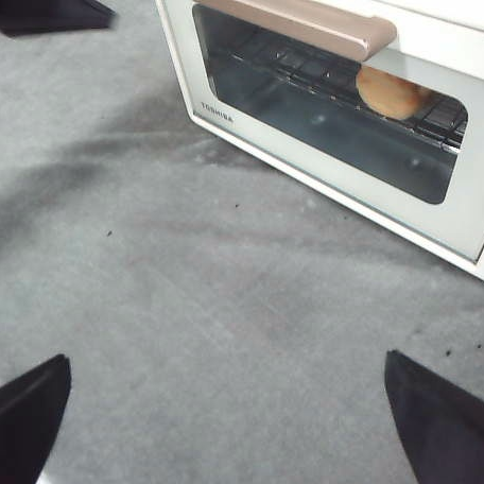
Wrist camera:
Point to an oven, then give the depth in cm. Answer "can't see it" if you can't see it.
x=473, y=159, 28 cm
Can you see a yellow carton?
No.
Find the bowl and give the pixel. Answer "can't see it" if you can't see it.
can't see it
